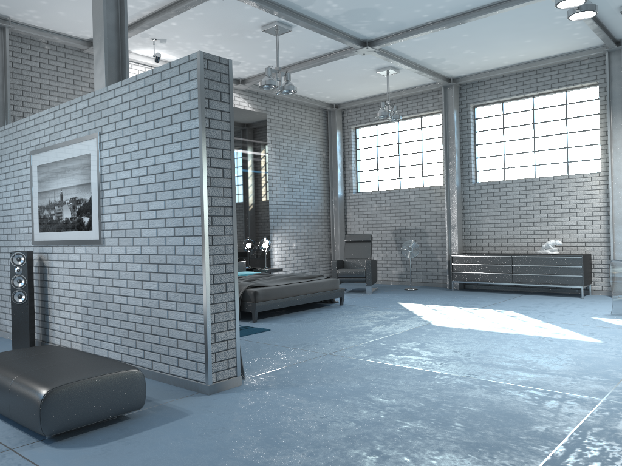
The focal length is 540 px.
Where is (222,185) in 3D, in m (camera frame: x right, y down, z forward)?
(-0.67, -0.36, 4.04)

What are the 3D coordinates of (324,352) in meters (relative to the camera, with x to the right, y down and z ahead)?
(0.13, 1.15, 5.19)

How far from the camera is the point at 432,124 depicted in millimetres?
10952

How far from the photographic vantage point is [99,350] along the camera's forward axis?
494 centimetres

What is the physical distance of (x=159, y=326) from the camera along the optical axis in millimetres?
4306

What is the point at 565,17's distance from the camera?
7.34 meters

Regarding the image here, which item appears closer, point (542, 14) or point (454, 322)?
point (454, 322)

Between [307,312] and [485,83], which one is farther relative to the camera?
[485,83]

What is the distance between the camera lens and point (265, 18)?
23.3 feet

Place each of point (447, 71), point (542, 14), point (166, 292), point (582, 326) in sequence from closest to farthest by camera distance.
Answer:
point (166, 292) → point (582, 326) → point (542, 14) → point (447, 71)

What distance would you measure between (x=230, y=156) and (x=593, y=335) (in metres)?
4.24

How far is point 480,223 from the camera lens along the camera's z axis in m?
10.1

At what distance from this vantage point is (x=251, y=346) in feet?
18.3

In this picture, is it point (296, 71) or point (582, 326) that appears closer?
point (582, 326)

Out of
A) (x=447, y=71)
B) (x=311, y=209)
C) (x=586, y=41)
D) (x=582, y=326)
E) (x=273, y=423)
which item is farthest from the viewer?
(x=311, y=209)

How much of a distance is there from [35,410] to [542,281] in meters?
7.98

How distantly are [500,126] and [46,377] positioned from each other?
8999 millimetres

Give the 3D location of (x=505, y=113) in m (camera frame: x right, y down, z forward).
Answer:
(3.59, -2.21, 9.97)

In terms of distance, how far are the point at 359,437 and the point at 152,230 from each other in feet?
7.67

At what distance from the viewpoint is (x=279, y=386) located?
4.07 meters

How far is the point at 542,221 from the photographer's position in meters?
9.40

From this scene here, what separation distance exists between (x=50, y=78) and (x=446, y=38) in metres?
5.74

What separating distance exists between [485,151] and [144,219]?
7.61m
